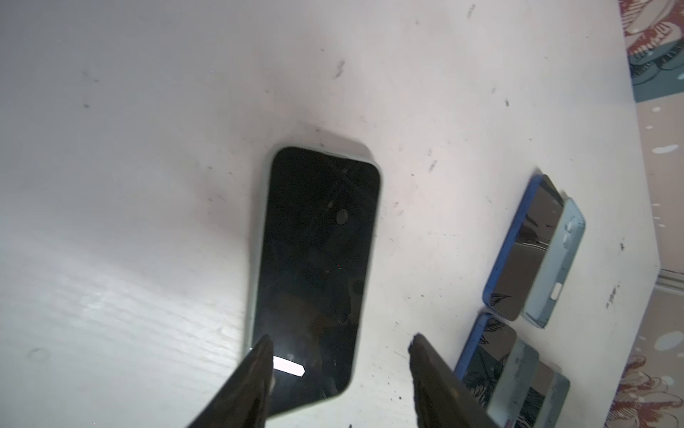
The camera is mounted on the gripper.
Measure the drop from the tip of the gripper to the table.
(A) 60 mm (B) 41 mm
(A) 60 mm
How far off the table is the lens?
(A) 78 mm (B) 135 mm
(B) 135 mm
